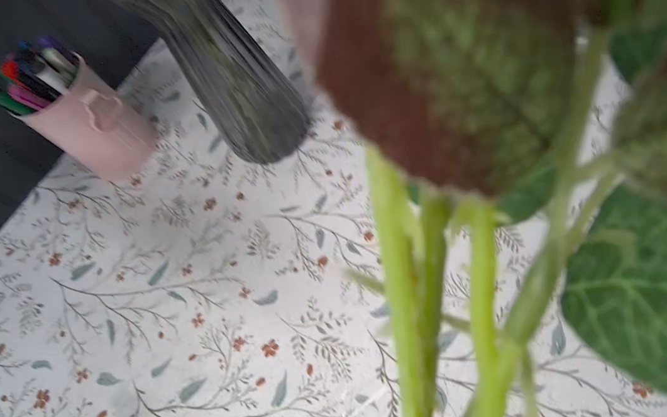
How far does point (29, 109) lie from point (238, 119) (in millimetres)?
228

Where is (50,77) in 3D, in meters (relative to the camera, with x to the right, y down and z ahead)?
(-0.294, -0.127, 0.542)

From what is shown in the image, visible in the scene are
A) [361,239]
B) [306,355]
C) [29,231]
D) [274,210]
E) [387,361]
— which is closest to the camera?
[387,361]

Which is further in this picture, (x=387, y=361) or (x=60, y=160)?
(x=60, y=160)

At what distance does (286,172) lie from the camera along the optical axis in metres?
0.527

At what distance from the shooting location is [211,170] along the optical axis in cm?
57.4

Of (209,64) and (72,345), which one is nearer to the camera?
(209,64)

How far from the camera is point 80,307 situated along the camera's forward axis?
0.543 metres

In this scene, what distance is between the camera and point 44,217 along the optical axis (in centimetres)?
64.7

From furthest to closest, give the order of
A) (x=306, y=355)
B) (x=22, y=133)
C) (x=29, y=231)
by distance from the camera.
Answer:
(x=22, y=133)
(x=29, y=231)
(x=306, y=355)

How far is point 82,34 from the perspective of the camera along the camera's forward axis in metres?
0.745

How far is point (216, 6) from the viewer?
42.9 centimetres

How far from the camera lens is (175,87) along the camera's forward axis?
2.265 feet

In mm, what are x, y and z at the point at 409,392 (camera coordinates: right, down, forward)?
(15, 33, 78)

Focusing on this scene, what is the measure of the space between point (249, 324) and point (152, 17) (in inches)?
10.48

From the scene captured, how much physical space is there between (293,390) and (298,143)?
0.875ft

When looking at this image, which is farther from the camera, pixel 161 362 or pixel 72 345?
pixel 72 345

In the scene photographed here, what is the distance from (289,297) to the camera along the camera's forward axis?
0.441 m

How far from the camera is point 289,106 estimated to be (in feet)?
1.668

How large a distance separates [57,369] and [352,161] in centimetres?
37.6

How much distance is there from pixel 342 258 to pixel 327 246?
2.3 centimetres

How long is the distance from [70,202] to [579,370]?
2.116 feet

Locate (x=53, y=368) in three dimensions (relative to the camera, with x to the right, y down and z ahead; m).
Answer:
(-0.289, 0.163, 0.513)
